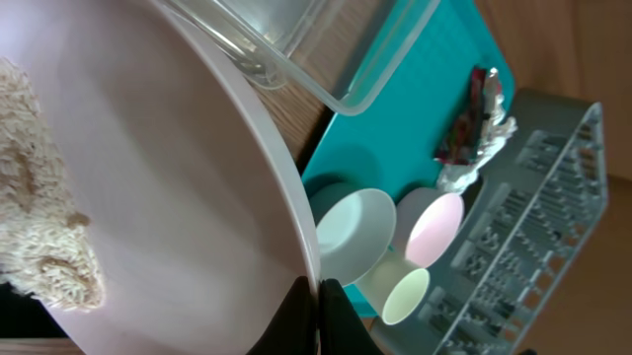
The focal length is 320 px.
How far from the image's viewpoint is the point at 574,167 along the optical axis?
59.2 centimetres

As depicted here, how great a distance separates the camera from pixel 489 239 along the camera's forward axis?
481 mm

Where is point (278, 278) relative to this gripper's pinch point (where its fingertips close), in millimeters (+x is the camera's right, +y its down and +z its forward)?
(-13, 2, 19)

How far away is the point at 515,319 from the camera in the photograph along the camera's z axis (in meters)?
0.818

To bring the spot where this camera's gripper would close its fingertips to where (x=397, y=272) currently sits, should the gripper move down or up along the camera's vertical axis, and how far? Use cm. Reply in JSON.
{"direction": "down", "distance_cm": 7.2}

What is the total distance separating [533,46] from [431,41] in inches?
10.11

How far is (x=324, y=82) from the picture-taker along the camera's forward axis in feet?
0.986

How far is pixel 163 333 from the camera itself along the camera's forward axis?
149mm

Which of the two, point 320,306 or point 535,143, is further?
point 535,143

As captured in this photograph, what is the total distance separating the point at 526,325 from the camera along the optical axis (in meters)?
0.798

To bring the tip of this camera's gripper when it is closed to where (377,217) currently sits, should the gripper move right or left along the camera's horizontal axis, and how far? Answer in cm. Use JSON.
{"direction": "right", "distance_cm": 7.2}

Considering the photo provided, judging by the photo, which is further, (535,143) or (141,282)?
(535,143)

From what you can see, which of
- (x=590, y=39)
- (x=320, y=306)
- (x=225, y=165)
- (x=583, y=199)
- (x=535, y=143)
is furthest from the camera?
(x=583, y=199)

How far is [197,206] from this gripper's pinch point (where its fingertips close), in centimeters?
6.1

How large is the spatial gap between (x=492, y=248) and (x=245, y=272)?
458 mm

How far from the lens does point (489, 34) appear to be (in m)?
0.386

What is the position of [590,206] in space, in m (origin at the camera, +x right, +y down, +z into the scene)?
(0.664, 0.068, 0.772)

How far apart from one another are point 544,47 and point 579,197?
1.291 feet

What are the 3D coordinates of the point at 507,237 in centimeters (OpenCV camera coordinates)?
(27.8, 8.6, 46.6)

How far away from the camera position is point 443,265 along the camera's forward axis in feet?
1.655

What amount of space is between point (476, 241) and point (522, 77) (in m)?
0.274

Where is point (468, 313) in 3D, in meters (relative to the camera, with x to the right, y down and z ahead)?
(0.331, 0.294, 0.696)

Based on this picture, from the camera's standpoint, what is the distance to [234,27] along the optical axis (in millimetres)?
226

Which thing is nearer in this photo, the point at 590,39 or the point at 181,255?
the point at 181,255

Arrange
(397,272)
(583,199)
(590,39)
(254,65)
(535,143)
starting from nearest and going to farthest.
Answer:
(254,65)
(397,272)
(535,143)
(590,39)
(583,199)

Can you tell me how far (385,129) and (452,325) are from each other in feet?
1.034

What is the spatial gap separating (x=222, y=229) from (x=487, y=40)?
0.414m
